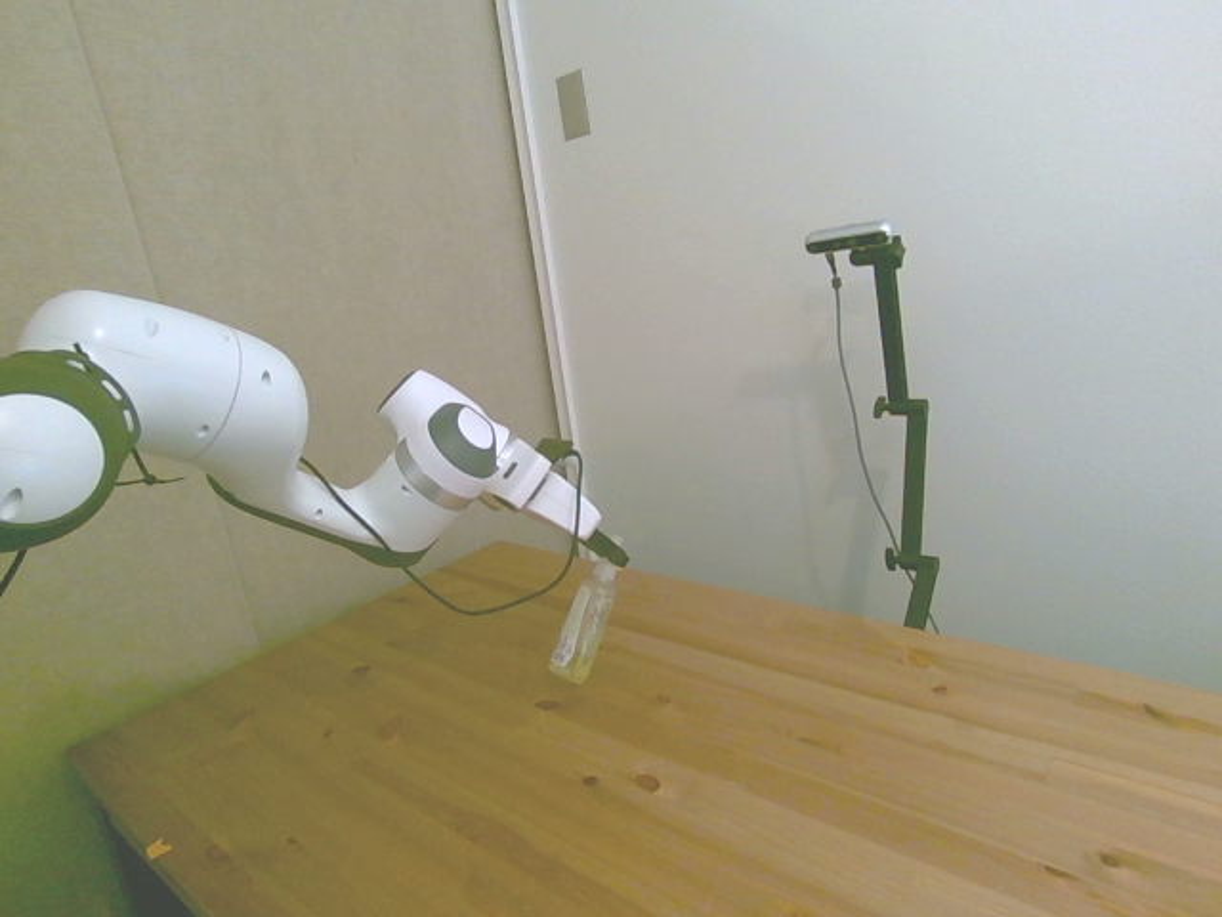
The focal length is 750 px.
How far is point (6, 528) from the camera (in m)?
0.387
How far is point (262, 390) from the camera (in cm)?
55.5
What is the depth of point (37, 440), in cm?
38.8
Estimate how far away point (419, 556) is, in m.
0.793
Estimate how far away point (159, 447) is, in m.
0.528
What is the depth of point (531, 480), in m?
0.811
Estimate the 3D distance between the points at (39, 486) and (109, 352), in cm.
11.9
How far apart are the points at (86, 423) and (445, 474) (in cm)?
34.7
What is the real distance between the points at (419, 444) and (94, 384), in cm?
32.8
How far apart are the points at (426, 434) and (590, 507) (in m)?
0.199
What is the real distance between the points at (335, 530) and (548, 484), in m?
0.225
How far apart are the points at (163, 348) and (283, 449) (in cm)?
12.0
